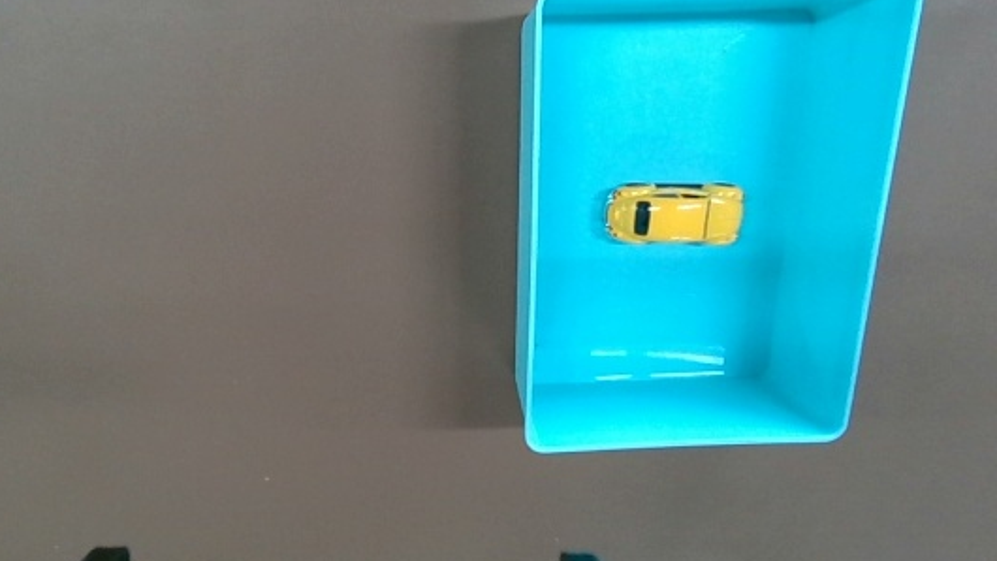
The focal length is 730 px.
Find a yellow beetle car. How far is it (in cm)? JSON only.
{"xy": [689, 215], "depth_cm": 55.5}
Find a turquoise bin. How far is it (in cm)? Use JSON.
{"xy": [764, 85], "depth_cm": 55.7}
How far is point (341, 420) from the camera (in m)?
0.633
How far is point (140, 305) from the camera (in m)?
0.599
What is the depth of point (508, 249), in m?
0.591
